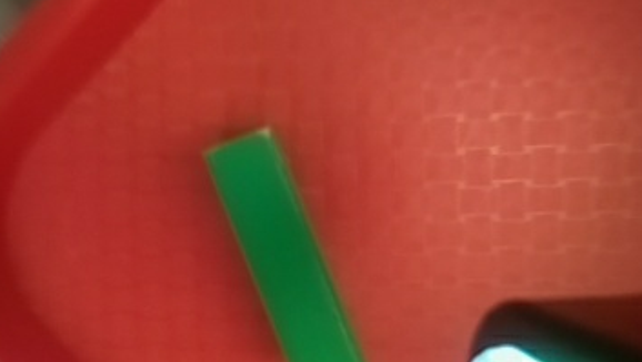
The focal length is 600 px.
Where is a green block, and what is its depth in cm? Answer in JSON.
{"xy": [248, 164], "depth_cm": 13.7}
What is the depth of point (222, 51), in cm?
15.9
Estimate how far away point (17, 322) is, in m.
0.161
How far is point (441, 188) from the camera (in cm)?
15.8
